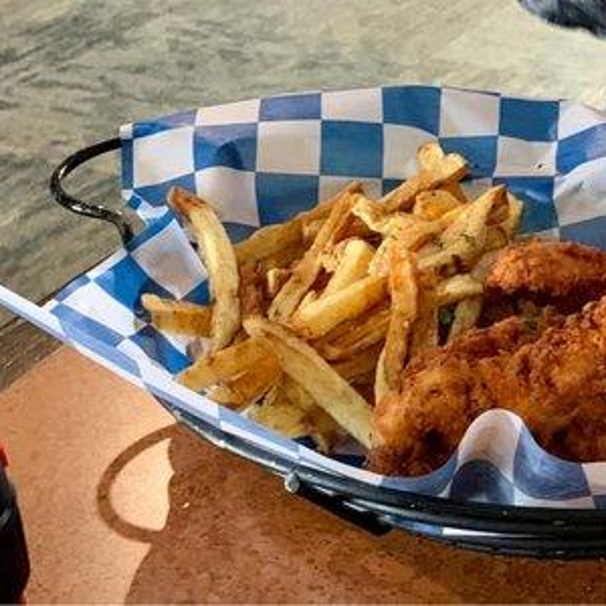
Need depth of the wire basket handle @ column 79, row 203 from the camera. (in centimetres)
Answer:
71.8 cm
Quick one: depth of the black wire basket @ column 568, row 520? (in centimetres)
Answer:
58.5 cm
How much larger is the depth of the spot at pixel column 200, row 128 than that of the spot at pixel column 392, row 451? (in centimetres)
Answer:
16.3 cm
